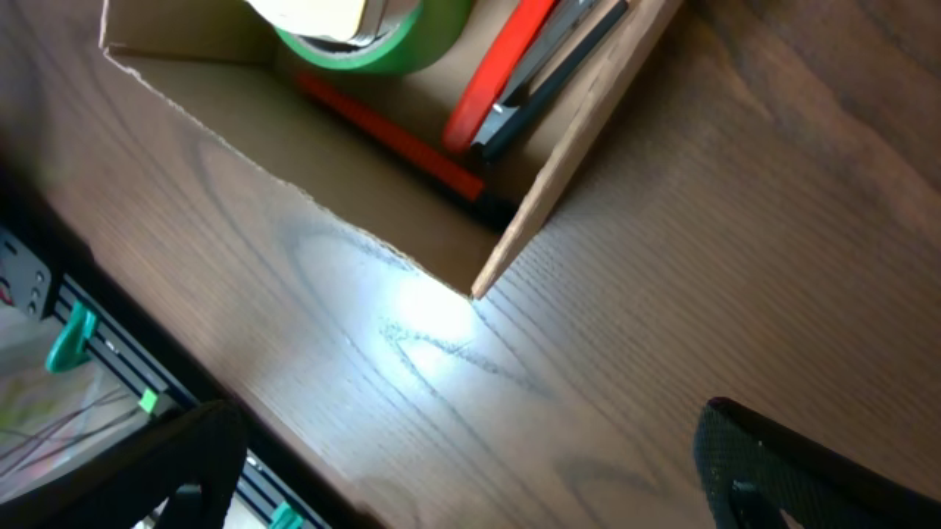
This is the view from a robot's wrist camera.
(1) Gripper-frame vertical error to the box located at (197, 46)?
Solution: Move 2.8 inches up.
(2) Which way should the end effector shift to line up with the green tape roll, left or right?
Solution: The green tape roll? left.
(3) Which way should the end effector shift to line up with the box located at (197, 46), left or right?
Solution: The box? left.
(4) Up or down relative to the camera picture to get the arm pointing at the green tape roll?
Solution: It's up.
